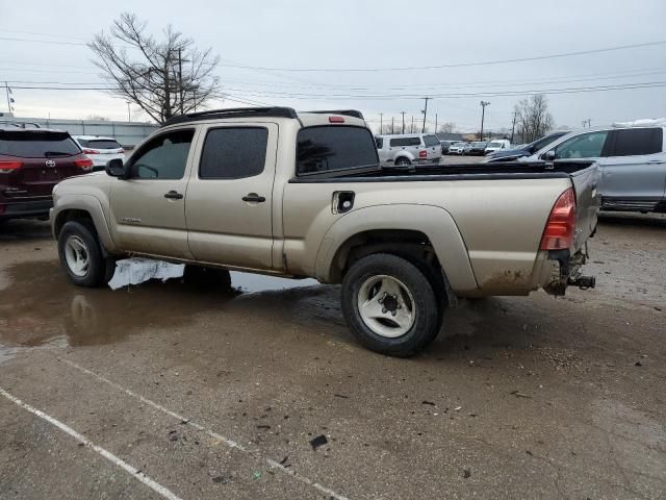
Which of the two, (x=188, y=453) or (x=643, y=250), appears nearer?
(x=188, y=453)

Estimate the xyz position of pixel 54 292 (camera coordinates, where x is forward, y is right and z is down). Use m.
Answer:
(6.11, -3.17, 0.48)

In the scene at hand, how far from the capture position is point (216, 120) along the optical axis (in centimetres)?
499

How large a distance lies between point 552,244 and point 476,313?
189 centimetres

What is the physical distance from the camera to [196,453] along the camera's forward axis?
2.92 m

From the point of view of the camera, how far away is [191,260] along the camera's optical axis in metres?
5.18

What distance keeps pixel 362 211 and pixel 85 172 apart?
7.59 m

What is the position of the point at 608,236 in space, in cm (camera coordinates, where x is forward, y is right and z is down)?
(913, 469, -22)

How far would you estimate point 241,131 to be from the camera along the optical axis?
4785 mm

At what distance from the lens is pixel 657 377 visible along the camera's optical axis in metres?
3.78

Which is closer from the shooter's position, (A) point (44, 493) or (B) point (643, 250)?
(A) point (44, 493)

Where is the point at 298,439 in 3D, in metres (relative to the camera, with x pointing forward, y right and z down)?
(3.05, -0.20, 1.07)

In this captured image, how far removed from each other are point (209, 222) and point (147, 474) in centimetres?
254

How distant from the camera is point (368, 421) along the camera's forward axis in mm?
3230

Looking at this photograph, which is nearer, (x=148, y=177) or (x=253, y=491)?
(x=253, y=491)

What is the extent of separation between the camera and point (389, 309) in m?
4.16

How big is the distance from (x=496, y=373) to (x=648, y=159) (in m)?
7.52

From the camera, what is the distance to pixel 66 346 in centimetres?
450

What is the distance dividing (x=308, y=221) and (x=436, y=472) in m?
2.17

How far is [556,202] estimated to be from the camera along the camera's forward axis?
334cm

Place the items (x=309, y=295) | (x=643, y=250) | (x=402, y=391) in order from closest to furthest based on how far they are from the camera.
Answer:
1. (x=402, y=391)
2. (x=309, y=295)
3. (x=643, y=250)

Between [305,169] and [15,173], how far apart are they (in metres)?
6.30

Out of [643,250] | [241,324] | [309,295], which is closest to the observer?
[241,324]
